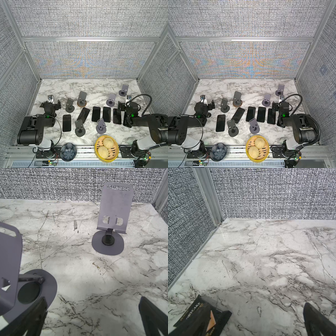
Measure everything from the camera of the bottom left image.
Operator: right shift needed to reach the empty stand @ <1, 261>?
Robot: No.
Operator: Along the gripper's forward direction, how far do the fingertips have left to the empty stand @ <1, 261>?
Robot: Roughly 22 millimeters.
